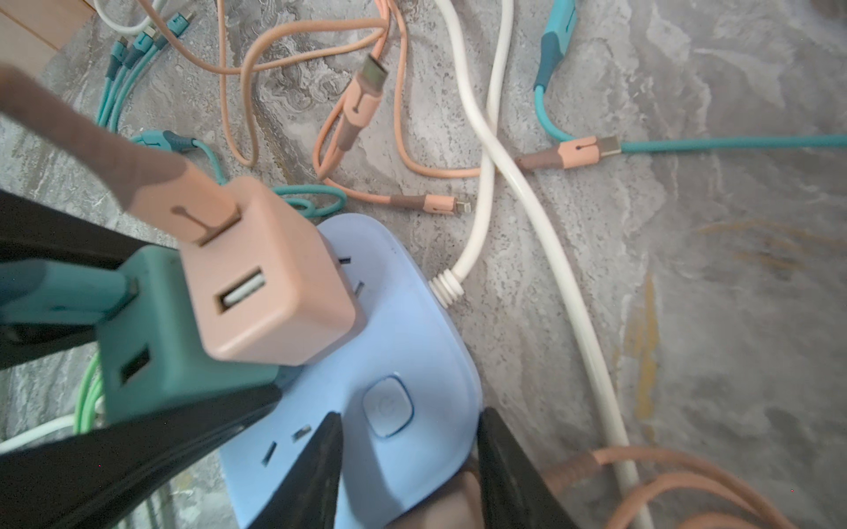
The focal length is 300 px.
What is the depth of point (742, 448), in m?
0.09
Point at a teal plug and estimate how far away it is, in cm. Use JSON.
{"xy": [160, 371], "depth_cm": 6.7}
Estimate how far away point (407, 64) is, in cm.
16.9
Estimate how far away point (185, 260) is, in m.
0.07
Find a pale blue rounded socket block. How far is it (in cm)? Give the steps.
Location: (407, 349)
Opposite edges: (303, 371), (472, 445)
Size in the image = √((472 − 303)² + (445 − 371)²) = 184 px
Actual size ≈ 6.1 cm
Distance from the camera = focal length × actual size ÷ size in the image = 300 × 6.1 ÷ 184 = 9.9 cm
